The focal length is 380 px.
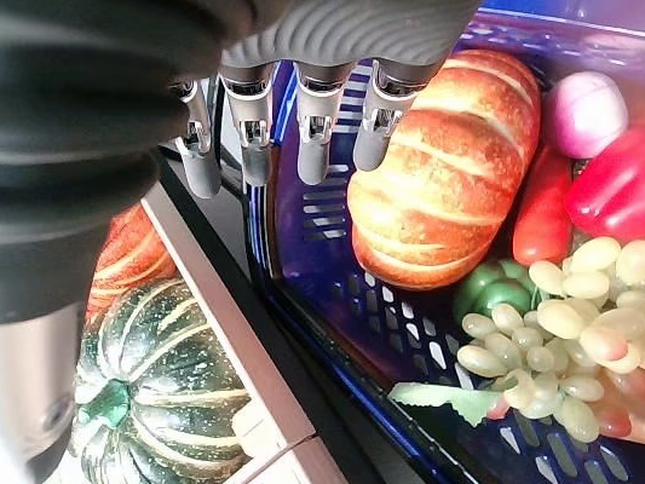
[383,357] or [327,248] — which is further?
[327,248]

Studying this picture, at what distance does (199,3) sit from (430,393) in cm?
26.6

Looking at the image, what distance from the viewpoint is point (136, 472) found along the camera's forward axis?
0.281 meters

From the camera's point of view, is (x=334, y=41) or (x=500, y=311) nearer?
(x=334, y=41)

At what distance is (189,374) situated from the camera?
290 millimetres

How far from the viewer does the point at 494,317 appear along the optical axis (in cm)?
31.8

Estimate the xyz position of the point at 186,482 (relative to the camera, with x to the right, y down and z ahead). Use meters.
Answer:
(-0.107, 0.191, 0.283)

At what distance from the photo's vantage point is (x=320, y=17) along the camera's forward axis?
0.079 m

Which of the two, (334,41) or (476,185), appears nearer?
(334,41)

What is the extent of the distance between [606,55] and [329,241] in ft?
0.841

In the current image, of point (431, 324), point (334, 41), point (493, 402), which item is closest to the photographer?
point (334, 41)

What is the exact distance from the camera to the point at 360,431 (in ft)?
1.004

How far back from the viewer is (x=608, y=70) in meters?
0.280

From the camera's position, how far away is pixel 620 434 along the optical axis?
275 millimetres

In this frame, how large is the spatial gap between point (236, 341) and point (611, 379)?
26.6cm

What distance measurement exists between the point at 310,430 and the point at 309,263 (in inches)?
6.93

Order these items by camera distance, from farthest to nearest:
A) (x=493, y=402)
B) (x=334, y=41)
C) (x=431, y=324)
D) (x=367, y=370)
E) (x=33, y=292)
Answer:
1. (x=431, y=324)
2. (x=367, y=370)
3. (x=493, y=402)
4. (x=334, y=41)
5. (x=33, y=292)

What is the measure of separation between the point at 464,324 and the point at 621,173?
146mm

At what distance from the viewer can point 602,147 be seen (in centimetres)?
29.2

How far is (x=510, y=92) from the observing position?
29.2cm

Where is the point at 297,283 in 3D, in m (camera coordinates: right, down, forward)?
(-0.026, 0.043, 0.387)

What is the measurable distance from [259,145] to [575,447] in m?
0.311

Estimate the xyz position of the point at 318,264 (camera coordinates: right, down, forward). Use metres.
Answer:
(-0.004, 0.025, 0.414)
